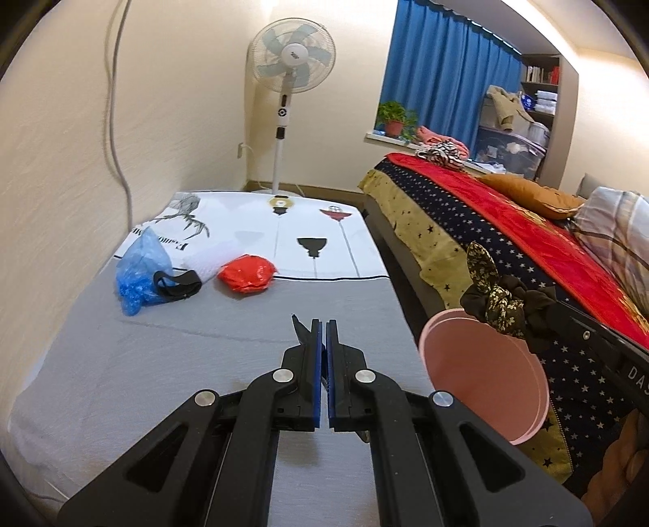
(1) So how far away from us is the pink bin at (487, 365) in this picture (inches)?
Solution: approximately 14.2 in
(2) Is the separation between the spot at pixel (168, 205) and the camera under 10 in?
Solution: no
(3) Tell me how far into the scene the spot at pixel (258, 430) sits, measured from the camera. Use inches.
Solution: approximately 2.1 in
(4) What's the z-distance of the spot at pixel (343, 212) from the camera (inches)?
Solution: approximately 23.5 in
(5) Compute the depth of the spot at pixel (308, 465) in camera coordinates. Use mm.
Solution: approximately 156 mm
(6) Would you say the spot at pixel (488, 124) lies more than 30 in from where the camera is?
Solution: yes
